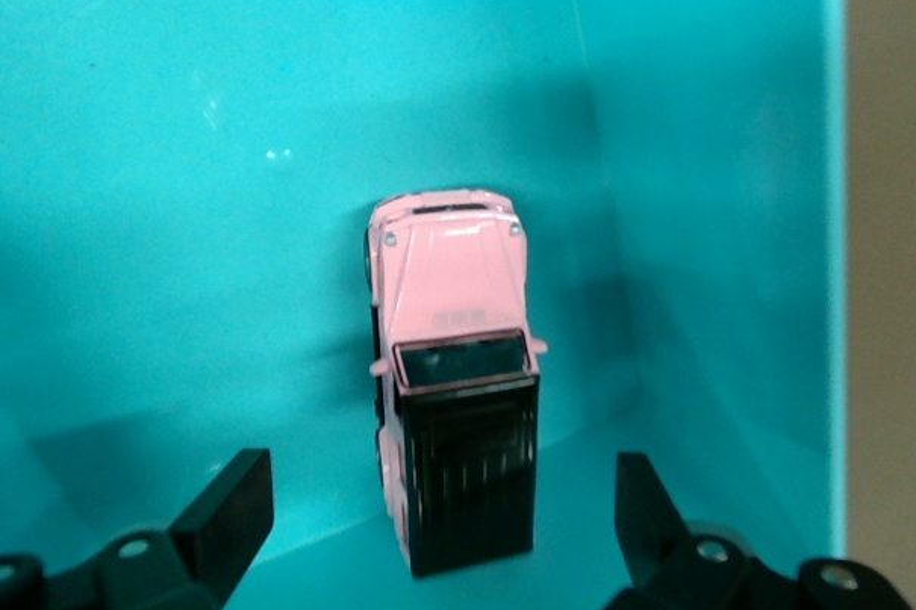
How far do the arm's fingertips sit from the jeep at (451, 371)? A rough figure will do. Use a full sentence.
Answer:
Right now, the jeep at (451, 371) is 3 centimeters from the gripper tips.
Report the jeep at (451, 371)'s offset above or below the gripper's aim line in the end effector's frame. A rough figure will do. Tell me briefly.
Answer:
Shift 2 centimeters up.
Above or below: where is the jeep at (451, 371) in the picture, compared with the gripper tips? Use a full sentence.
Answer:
In the picture, the jeep at (451, 371) is above the gripper tips.
